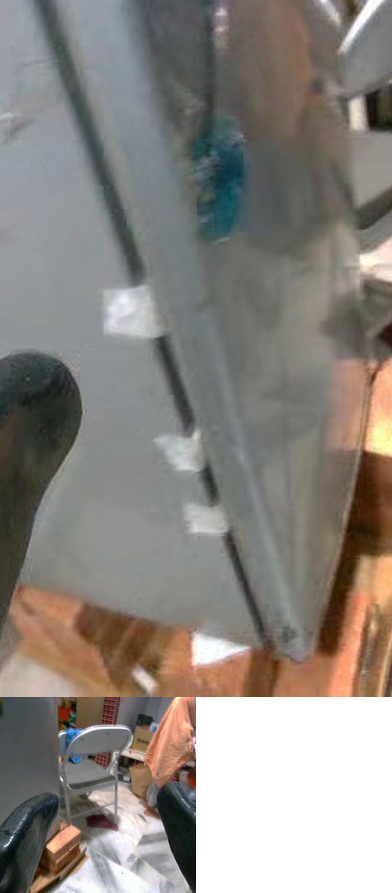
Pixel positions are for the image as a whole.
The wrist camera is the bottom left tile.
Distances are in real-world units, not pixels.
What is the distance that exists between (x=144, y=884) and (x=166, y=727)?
1058mm

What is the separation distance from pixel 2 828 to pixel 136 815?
1.47 m

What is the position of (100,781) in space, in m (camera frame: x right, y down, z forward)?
(0.013, -0.089, 1.080)

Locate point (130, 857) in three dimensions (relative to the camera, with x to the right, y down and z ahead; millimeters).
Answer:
(209, 402, 1075)

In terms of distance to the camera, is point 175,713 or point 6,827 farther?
point 175,713

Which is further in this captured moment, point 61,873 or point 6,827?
point 61,873

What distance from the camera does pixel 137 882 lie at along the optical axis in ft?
3.07

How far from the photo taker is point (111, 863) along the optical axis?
1017mm

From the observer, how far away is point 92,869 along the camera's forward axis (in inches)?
38.13

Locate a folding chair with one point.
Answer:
(94, 754)

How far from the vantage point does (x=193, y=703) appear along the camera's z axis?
109.9 centimetres

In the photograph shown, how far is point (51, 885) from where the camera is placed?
86.6cm

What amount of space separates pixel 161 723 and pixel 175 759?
11.32 inches

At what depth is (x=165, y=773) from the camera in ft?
4.24

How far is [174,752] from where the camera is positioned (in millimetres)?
1213

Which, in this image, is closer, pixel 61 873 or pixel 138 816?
pixel 61 873

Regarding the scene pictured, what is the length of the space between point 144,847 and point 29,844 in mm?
1206

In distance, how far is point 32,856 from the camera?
72 mm
